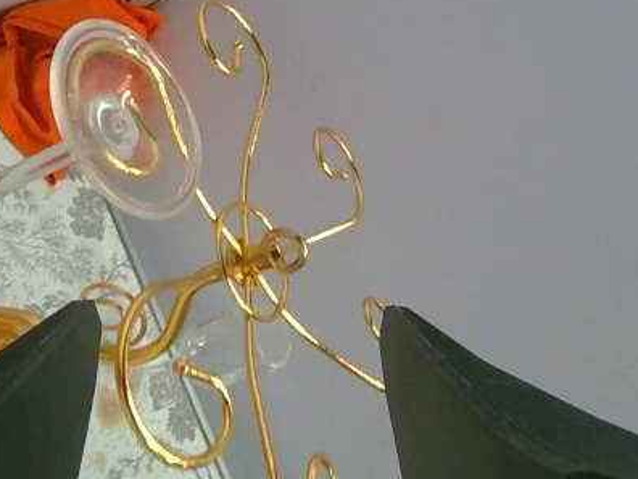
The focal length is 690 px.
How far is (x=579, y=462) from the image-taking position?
0.070 metres

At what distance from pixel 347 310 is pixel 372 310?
3.2 centimetres

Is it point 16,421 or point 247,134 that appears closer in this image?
point 16,421

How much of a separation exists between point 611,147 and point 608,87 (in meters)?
0.052

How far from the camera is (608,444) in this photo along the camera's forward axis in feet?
0.262

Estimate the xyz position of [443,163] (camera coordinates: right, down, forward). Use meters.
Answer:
(0.118, -0.073, 0.683)

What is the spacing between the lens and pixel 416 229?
70.8cm

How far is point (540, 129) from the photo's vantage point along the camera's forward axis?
0.648 metres

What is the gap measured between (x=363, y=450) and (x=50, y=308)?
386 millimetres

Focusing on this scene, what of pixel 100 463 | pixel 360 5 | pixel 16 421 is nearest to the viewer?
pixel 16 421

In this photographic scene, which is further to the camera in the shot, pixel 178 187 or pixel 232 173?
pixel 232 173

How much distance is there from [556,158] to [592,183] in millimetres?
37

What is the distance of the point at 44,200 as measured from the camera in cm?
65.0

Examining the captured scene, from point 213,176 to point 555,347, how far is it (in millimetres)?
394

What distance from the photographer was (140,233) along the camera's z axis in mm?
760

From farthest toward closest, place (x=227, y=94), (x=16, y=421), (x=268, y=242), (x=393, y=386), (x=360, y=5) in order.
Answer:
1. (x=227, y=94)
2. (x=360, y=5)
3. (x=268, y=242)
4. (x=393, y=386)
5. (x=16, y=421)

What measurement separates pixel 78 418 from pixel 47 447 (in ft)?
0.064

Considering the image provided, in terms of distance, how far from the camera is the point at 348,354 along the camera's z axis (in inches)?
30.21

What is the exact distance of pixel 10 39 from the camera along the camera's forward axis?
0.646m

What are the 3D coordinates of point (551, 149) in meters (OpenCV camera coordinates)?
(0.208, -0.082, 0.647)

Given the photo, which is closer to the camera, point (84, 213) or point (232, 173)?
point (84, 213)

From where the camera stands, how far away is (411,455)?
124mm

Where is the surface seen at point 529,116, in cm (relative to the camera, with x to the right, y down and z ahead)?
(18.9, -11.1, 64.7)
